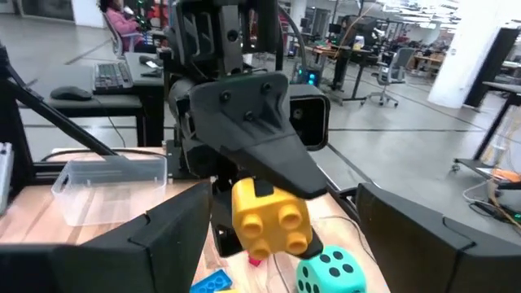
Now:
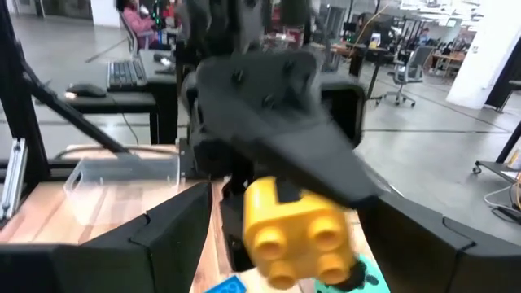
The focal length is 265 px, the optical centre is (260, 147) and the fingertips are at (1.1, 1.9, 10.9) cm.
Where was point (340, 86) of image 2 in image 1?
[309, 97]
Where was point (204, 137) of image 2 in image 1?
[195, 144]
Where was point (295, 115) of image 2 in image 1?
[269, 128]
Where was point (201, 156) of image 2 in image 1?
[192, 160]
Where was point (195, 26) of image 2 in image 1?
[187, 51]
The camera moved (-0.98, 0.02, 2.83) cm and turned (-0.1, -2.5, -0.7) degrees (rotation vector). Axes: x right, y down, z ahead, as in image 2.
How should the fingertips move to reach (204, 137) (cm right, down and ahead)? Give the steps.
In image 1: (195, 144)
Lens distortion: small
Without the rotation = (195, 144) rotated by (0.1, 2.5, 0.7) degrees = (207, 143)
Disparity in y = 143 - 137 = 6 px, too small to triangulate
Estimated depth ~ 15.0 cm
Right of the camera = (x - centre x) * depth / focal length = (204 - 260) * 15.0 / 265 = -3.2 cm
Down from the camera = (y - centre y) * depth / focal length = (137 - 147) * 15.0 / 265 = -0.6 cm
Offset = (right, down, depth) - fingertips = (-3.2, -0.6, 15.0) - (1.1, 1.9, 10.9) = (-4.3, -2.5, 4.1) cm
Between the fingers? no
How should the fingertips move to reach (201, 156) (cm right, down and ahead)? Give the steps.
In image 1: (192, 160)
Lens distortion: small
Without the rotation = (192, 160) rotated by (0.1, 2.5, 0.7) degrees = (204, 159)
Disparity in x = 204 - 201 = 3 px, too small to triangulate
Estimated depth ~ 15.2 cm
Right of the camera = (x - centre x) * depth / focal length = (201 - 260) * 15.2 / 265 = -3.4 cm
Down from the camera = (y - centre y) * depth / focal length = (156 - 147) * 15.2 / 265 = 0.5 cm
Offset = (right, down, depth) - fingertips = (-3.4, 0.5, 15.2) - (1.1, 1.9, 10.9) = (-4.5, -1.4, 4.3) cm
Between the fingers? no
